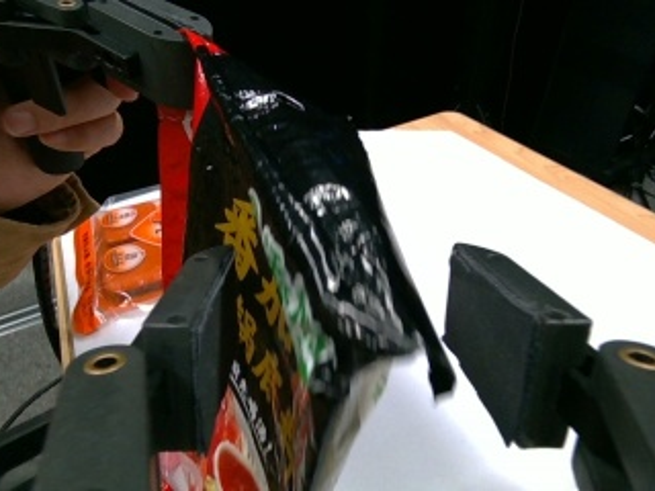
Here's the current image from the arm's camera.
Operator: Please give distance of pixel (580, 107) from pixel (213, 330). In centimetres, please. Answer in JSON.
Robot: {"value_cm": 173.4}
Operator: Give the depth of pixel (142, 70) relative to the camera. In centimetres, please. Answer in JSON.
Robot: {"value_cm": 13.9}
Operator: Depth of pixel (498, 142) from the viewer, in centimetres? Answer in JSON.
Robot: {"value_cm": 62.1}
